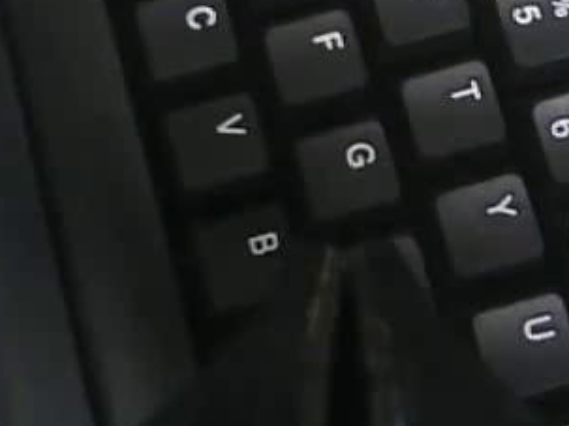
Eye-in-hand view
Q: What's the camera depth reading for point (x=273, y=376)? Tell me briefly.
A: Point (x=273, y=376) sits about 84 mm away.
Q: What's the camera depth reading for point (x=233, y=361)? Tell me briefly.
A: Point (x=233, y=361) sits about 87 mm away.
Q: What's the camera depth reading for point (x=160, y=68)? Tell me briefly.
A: Point (x=160, y=68) sits about 150 mm away.
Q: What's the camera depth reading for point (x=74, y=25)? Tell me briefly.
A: Point (x=74, y=25) sits about 152 mm away.
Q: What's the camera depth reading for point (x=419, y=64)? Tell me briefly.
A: Point (x=419, y=64) sits about 149 mm away.
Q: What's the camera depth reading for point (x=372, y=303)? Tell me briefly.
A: Point (x=372, y=303) sits about 99 mm away.
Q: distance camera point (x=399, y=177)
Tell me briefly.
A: 148 mm or so.
